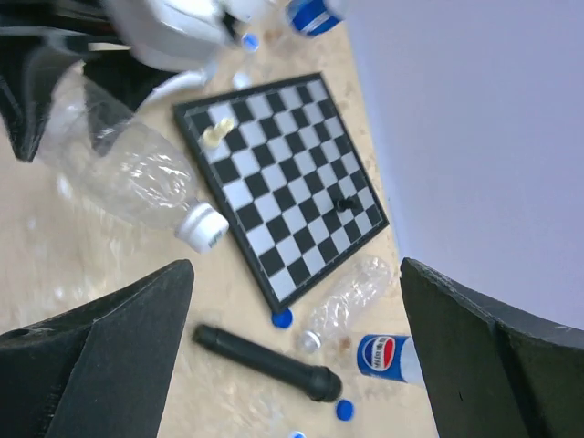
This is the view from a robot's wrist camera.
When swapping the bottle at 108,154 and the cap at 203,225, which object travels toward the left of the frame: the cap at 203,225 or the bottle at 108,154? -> The cap.
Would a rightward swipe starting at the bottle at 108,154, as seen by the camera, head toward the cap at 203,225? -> Yes.
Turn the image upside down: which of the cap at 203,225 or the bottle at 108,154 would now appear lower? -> The bottle.
